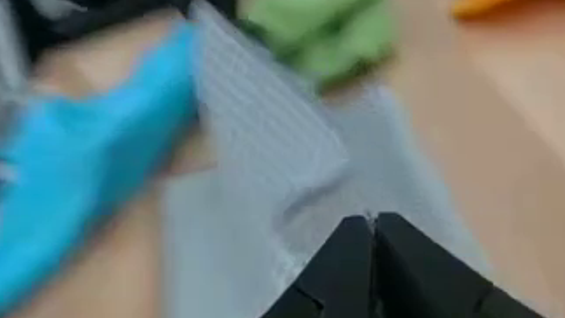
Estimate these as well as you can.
dist the surface at x=249, y=271 to the surface at x=48, y=191?

~173 mm

Estimate depth: the surface at x=135, y=215.

~404 mm

How far away from the viewer does the surface at x=135, y=194 sit?

~422 mm

Compare the depth of the surface at x=464, y=37 and the surface at x=408, y=152; which is closer to the camera?

the surface at x=408, y=152

Distance of the surface at x=48, y=191 from the lens?

~410 mm

How far does the surface at x=67, y=231 lie from the point of view of this shot?

~391 mm

How far is the surface at x=249, y=271 from where the picture was taken?

~329 mm

